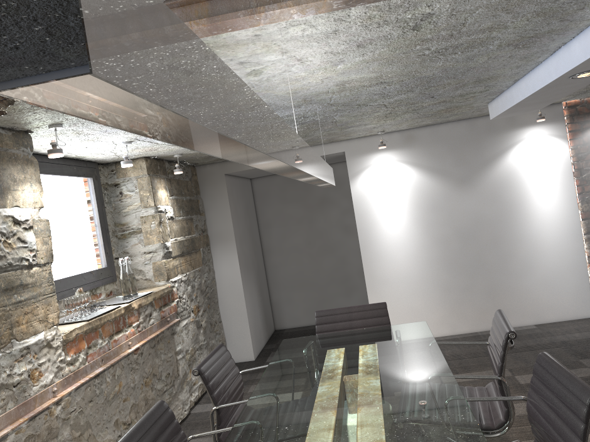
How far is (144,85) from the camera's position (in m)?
0.46

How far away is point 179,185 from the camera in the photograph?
5264 mm

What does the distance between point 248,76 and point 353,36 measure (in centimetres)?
58

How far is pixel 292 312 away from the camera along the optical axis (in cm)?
726

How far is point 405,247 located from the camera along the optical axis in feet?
18.7

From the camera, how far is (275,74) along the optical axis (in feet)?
8.39

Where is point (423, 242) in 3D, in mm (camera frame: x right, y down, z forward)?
(1310, 218, 5679)

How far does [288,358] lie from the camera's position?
3.08 metres

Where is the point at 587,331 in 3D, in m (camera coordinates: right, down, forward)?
(2.67, 1.01, 5.08)

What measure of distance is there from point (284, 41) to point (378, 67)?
81cm

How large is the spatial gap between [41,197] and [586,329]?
186 inches

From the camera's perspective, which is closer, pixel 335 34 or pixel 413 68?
pixel 335 34

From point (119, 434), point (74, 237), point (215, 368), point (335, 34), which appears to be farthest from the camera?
point (74, 237)

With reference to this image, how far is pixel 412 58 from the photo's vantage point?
268 cm

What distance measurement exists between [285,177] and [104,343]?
4.17 m

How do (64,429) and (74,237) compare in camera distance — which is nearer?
(64,429)

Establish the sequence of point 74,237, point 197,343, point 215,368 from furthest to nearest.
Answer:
point 197,343
point 74,237
point 215,368

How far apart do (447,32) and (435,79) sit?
3.31 ft

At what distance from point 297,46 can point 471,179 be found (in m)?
3.85

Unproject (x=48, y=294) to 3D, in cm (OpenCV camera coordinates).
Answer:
(-129, 38, 291)

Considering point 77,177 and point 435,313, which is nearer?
point 77,177

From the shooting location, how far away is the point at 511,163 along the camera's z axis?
218 inches

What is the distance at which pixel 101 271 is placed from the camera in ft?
14.0
